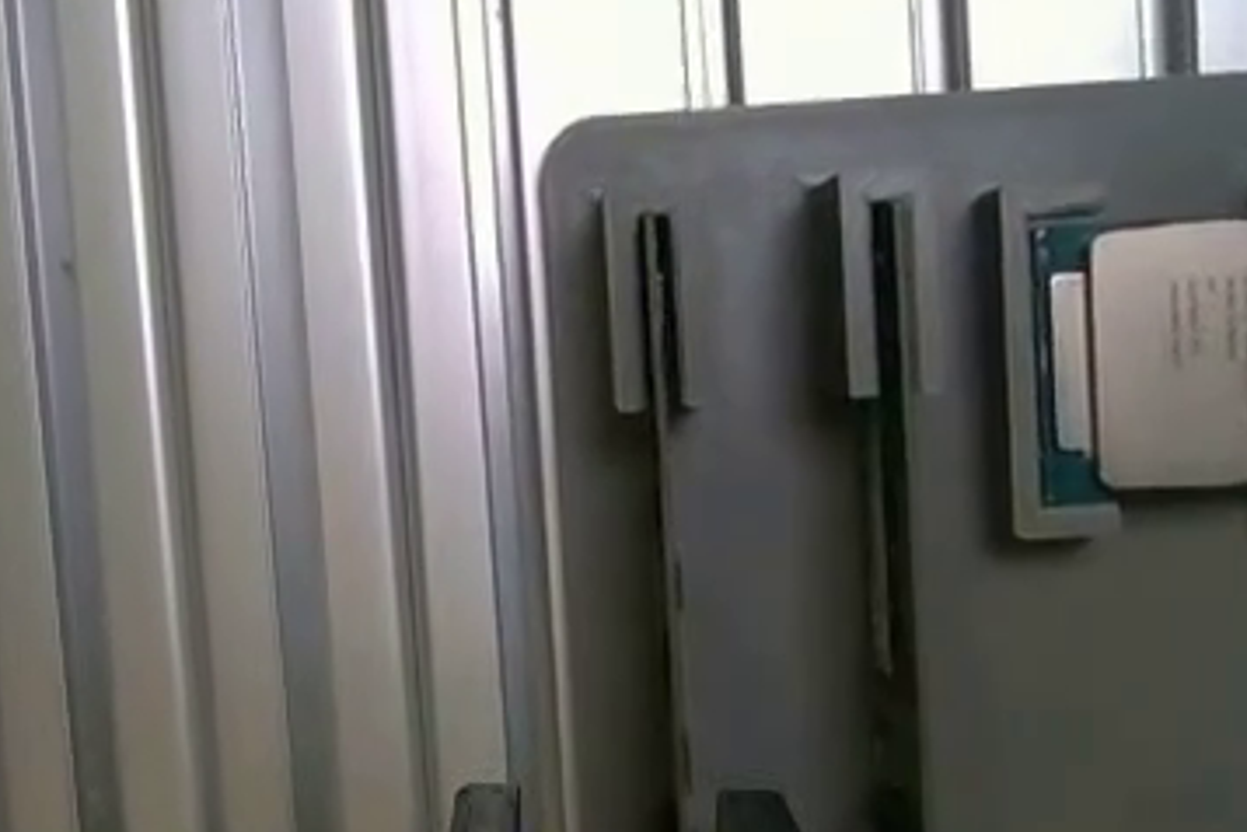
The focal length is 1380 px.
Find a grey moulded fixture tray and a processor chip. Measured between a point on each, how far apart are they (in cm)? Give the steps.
Grey moulded fixture tray: pixel (1109, 728), depth ≈ 23.8 cm
Processor chip: pixel (1210, 309), depth ≈ 22.0 cm
Offset across the image ≈ 7.2 cm
Depth offset = 23.8 - 22.0 = 1.8 cm
Total distance = √(offset across the image² + depth offset²) = √(7.2² + 1.8²) = 7.4 cm
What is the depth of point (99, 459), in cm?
25.1
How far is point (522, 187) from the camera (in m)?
0.246
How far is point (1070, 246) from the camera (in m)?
0.223
